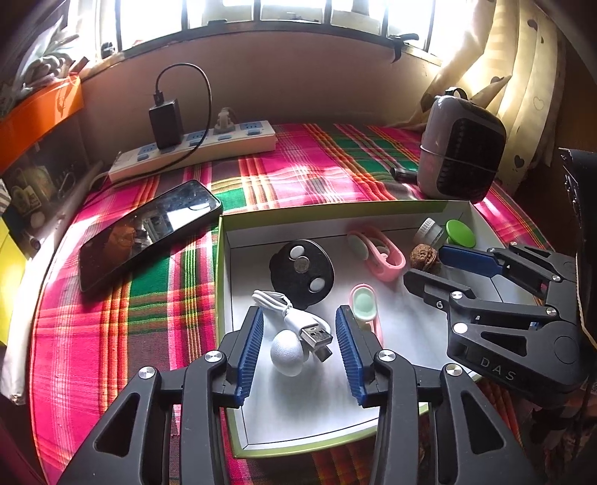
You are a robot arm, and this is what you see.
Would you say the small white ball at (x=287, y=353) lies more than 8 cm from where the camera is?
yes
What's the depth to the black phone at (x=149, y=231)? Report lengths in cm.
The depth is 17.6 cm.
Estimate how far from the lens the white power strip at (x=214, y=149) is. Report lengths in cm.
The camera is 27.1 cm from the white power strip at (x=214, y=149).
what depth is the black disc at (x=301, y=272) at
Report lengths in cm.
That's 14.6 cm.
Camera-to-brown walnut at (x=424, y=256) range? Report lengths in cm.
About 15.4 cm from the camera.
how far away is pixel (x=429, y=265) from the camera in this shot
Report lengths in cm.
About 15.0 cm.
